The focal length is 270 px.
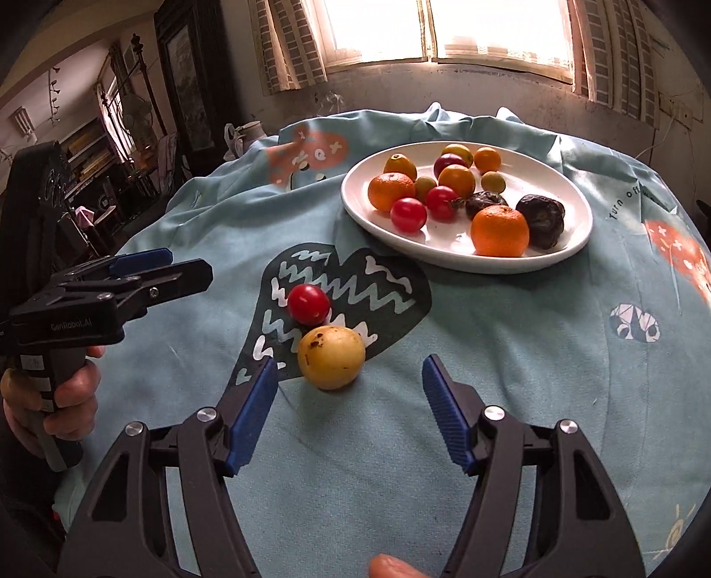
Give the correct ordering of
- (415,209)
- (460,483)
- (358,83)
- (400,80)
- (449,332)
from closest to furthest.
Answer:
(460,483) < (449,332) < (415,209) < (400,80) < (358,83)

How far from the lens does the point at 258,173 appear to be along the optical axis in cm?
35.2

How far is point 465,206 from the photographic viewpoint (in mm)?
229

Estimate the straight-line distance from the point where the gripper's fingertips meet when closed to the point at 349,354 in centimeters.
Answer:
1.1

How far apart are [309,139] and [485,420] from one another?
1.300 feet

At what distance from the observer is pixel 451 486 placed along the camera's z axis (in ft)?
0.333

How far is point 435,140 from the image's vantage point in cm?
33.8

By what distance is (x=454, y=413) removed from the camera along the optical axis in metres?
0.075

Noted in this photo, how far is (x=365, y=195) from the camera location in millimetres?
266

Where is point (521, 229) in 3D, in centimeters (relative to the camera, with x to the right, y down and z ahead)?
(11.8, -4.2, 16.1)

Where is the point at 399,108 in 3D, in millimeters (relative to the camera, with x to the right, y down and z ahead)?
(196, -750, 939)

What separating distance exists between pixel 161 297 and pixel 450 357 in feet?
0.527

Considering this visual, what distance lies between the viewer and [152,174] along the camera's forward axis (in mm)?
2099

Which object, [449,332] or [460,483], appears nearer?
[460,483]

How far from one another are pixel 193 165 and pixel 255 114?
0.631 metres

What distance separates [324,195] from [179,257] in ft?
0.645

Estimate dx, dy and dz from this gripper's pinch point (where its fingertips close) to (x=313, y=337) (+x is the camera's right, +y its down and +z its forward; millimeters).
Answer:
(-22, -12, 13)

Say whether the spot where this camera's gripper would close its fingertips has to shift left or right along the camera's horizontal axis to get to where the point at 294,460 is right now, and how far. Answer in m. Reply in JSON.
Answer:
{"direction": "left", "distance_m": 0.033}

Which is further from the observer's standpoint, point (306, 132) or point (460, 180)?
point (306, 132)

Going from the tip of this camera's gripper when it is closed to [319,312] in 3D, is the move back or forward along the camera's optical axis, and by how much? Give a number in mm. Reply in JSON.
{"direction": "forward", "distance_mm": 51}

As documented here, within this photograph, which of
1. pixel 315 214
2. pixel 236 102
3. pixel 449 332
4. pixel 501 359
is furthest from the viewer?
pixel 236 102

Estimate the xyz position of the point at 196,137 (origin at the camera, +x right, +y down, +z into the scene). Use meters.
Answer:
(-0.997, -0.973, 1.334)

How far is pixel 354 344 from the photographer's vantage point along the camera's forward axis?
144 millimetres

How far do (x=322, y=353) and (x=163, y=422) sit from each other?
0.458 feet

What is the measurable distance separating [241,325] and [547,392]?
214 millimetres

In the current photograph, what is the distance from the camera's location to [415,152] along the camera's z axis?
0.318m

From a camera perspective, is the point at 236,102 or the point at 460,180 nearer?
the point at 460,180
